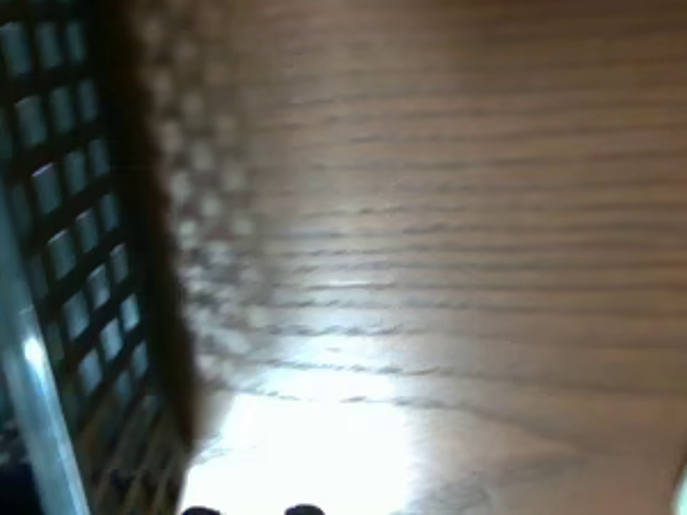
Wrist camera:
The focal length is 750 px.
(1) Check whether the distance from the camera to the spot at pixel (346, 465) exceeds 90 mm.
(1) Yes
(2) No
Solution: 1
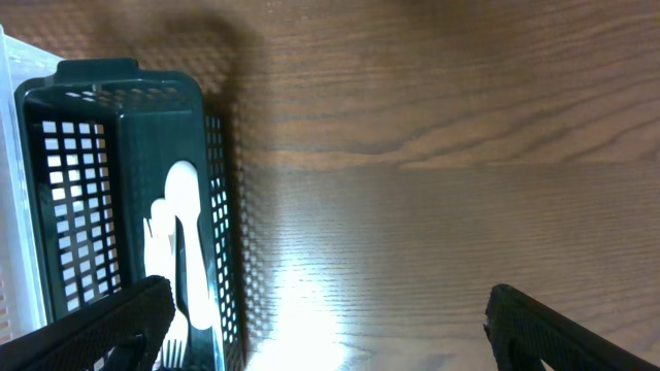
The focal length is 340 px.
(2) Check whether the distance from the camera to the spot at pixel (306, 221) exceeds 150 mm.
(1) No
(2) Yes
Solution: 2
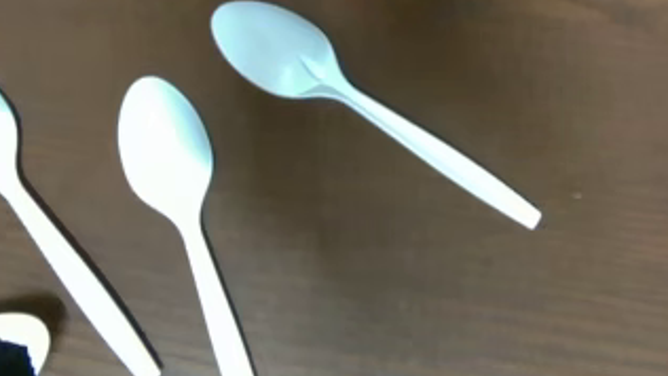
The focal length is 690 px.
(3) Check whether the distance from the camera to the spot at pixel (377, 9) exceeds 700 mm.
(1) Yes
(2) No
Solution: 2
